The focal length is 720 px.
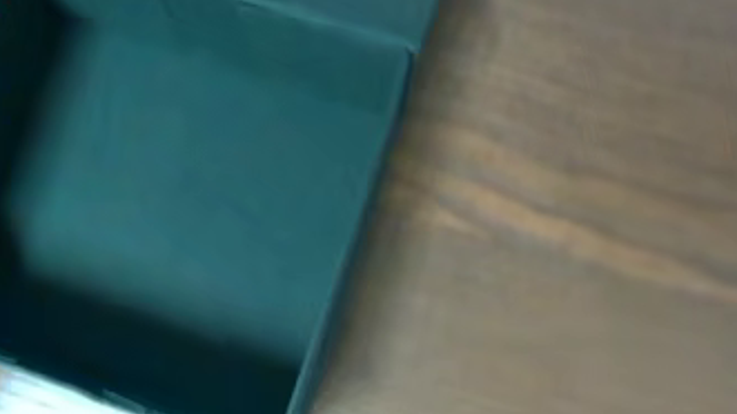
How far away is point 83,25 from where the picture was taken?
15.23 inches

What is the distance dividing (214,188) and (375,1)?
12.7 centimetres

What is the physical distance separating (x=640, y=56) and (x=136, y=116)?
10.51 inches

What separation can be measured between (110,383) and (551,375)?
226 mm

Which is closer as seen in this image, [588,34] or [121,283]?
[121,283]

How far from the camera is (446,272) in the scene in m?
0.376

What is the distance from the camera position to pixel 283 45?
1.124 ft

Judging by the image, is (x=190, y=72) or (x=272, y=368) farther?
(x=190, y=72)

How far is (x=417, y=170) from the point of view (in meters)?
0.386

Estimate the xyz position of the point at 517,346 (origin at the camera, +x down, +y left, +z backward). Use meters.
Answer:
(0.071, -0.074, -0.370)

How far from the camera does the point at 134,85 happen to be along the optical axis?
15.31 inches

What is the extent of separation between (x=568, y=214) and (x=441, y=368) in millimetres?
102

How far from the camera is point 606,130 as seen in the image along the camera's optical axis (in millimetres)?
392

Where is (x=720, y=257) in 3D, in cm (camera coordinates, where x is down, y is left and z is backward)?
(2.6, -17.5, -38.1)

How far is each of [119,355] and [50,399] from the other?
0.044 meters

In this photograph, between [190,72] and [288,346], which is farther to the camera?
[190,72]

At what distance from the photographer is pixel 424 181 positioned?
385mm

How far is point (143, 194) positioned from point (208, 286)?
61 mm

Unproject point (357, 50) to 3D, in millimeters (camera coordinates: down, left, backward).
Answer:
(-68, 6, -323)

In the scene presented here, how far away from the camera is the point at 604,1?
0.406 m

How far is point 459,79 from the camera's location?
1.297ft
